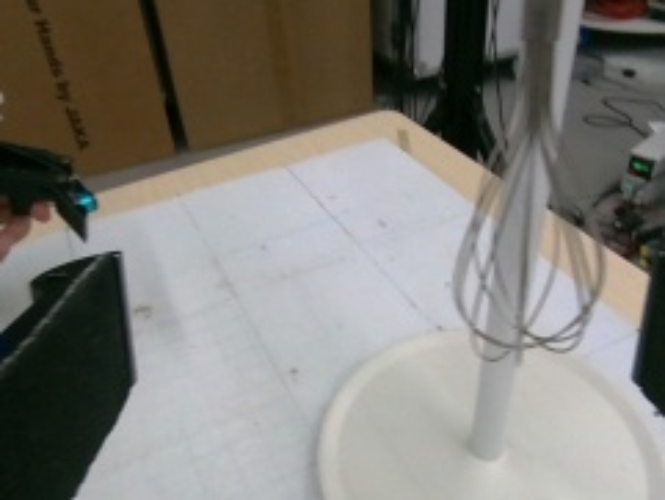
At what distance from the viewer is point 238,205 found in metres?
0.64

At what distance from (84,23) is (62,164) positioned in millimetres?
1615

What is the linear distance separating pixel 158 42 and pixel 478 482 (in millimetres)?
2022

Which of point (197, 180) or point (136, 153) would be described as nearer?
point (197, 180)

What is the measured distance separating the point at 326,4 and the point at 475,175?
161.3 centimetres

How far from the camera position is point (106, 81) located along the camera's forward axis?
194.2 cm

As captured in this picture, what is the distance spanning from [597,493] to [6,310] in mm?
486

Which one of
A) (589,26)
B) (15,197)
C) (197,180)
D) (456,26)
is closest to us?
(15,197)

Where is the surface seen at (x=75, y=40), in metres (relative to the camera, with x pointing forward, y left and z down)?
(1.835, 0.794, -0.649)

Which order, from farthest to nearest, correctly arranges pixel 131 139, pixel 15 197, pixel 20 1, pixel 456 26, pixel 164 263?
pixel 131 139 > pixel 20 1 > pixel 456 26 > pixel 164 263 > pixel 15 197

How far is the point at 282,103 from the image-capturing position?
2.23m

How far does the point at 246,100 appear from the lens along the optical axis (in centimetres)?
216.8

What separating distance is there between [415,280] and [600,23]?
2631 mm

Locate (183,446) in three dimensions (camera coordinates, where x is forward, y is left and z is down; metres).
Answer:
(0.397, 0.100, 0.131)

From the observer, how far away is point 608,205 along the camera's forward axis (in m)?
1.77

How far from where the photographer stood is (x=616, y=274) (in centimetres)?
50.4

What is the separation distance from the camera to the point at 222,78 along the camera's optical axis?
6.837 feet

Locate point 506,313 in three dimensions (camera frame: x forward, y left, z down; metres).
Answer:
(0.271, -0.078, 0.029)

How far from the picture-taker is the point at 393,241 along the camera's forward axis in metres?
0.57

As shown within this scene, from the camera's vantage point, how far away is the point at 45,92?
1.88 meters

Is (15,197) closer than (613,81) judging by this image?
Yes

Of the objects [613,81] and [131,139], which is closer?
[131,139]
